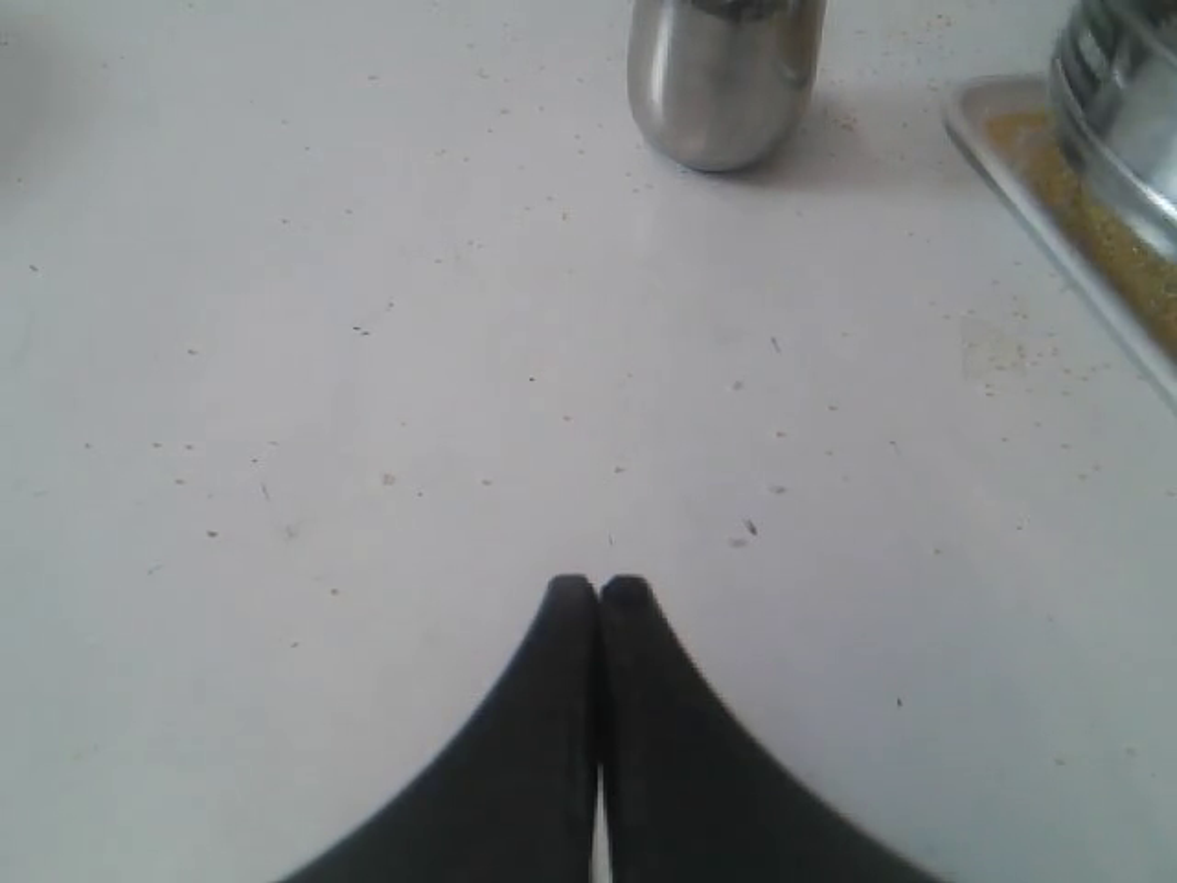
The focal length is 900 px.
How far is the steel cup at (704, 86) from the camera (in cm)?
36.4
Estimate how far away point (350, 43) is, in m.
0.45
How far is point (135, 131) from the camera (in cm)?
39.2
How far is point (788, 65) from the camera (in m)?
0.35
